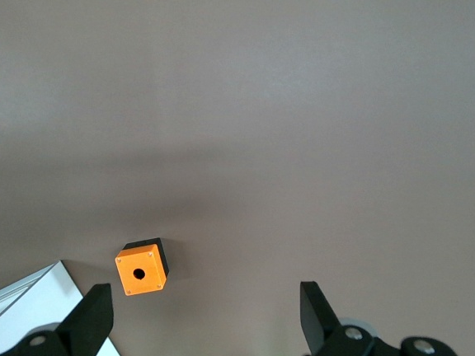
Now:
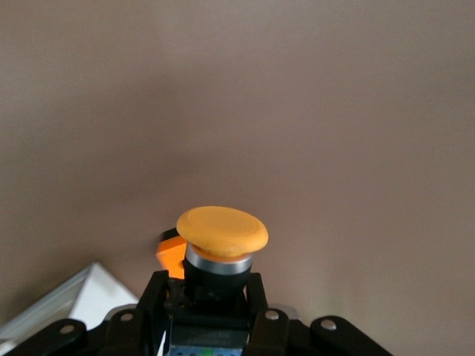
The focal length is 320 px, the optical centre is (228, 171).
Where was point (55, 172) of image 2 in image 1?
[45, 171]
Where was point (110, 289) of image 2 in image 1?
[65, 289]
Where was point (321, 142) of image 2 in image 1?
[277, 184]
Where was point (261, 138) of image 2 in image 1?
[224, 172]
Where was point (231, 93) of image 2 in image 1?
[204, 129]
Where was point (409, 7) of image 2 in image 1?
[358, 85]
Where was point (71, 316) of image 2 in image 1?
[20, 297]
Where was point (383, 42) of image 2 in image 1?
[335, 108]
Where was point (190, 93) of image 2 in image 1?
[171, 124]
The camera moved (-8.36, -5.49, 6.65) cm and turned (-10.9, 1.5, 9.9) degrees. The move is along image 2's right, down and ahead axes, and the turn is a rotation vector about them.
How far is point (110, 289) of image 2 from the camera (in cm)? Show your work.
Match in image 1: (65, 289)
Lens distortion: small
Corrected for the turn = (65, 289) rotated by (10.9, -1.5, -9.9) degrees = (81, 250)
Parallax in y = 250 − 289 = -39 px
Pixels from centre = 250 − 171 = 79 px
Depth = (focal length × move down − pixels from centre × move ahead) ÷ parallax = (320 × (-5.49) − 79 × 6.65) ÷ (-39) = (-1756.8 − 525.35) ÷ (-39) = -2282.15 ÷ (-39) = 58.5 cm
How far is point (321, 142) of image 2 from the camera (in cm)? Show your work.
Match in image 1: (277, 184)
Lens distortion: small
Corrected for the turn = (277, 184) rotated by (10.9, -1.5, -9.9) degrees = (265, 115)
Parallax in x = 265 − 321 = -56 px
Pixels from centre = 265 − 228 = 37 px
Depth = (focal length × move right − pixels from centre × move ahead) ÷ parallax = (320 × (-8.36) − 37 × 6.65) ÷ (-56) = (-2675.2 − 246.05) ÷ (-56) = -2921.25 ÷ (-56) = 52.2 cm
